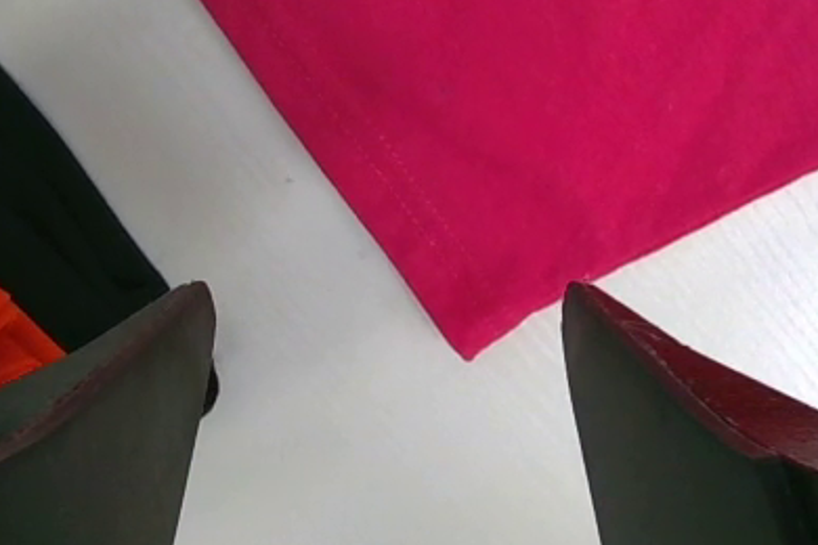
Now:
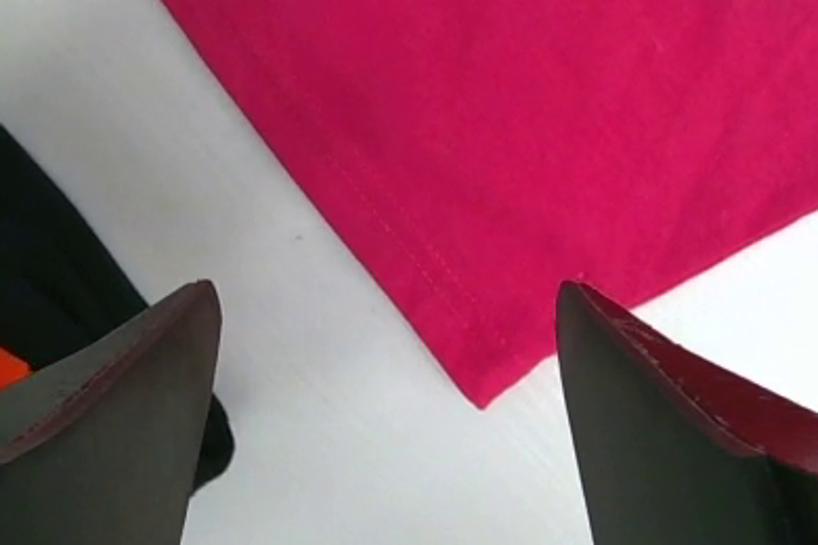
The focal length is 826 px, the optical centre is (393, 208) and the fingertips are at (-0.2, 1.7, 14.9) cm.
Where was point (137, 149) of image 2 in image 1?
[126, 83]
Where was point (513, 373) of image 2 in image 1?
[501, 326]
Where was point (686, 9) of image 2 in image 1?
out of view
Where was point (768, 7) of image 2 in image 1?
out of view
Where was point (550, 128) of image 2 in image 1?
[547, 76]
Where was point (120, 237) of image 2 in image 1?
[106, 170]
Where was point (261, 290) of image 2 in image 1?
[248, 232]
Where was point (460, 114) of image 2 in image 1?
[455, 58]
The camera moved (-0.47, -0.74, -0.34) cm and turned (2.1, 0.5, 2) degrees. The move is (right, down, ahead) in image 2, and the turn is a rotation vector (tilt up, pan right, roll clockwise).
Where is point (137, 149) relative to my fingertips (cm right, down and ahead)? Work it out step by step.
In image 1: (126, 83)
Lens distortion: small
With the camera's turn undone = (126, 83) rotated by (-2.1, -0.5, -2) degrees = (116, 123)
Parallax in y = 123 - 149 = -26 px
Pixels from centre = 123 - 208 = -85 px
Depth = (focal length * move down - pixels from centre * move ahead) / parallax = (826 * (-0.74) - (-85) * (-0.34)) / (-26) = (-611.24 - 28.9) / (-26) = -640.14 / (-26) = 24.6 cm
Right of the camera = (x - centre x) * depth / focal length = (137 - 393) * 24.6 / 826 = -7.6 cm
Down from the camera = (y - centre y) * depth / focal length = (149 - 208) * 24.6 / 826 = -1.8 cm
From the fingertips = (right, down, depth) - fingertips = (-7.6, -1.8, 24.6) - (-0.2, 1.7, 14.9) = (-7.4, -3.5, 9.7) cm
If I closed now, would that point be between the fingertips? no
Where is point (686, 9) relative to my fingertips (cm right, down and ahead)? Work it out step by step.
In image 1: out of view, so can't triangulate
Depth: about 22.3 cm
Right of the camera = (x - centre x) * depth / focal length = (686 - 393) * 22.3 / 826 = 7.9 cm
Down from the camera = (y - centre y) * depth / focal length = (9 - 208) * 22.3 / 826 = -5.4 cm
From the fingertips = (right, down, depth) - fingertips = (7.9, -5.4, 22.3) - (-0.2, 1.7, 14.9) = (8.1, -7.1, 7.4) cm
If I closed now, would that point be between the fingertips? no
